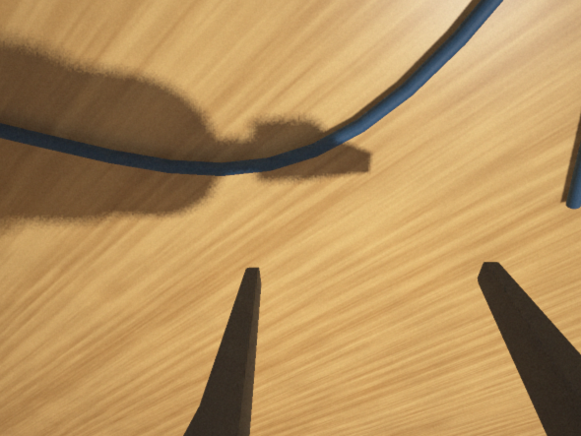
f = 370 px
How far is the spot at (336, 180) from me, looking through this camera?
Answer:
6.8 inches
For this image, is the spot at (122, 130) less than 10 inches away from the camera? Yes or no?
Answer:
Yes
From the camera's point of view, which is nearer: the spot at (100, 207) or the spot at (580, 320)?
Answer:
The spot at (100, 207)
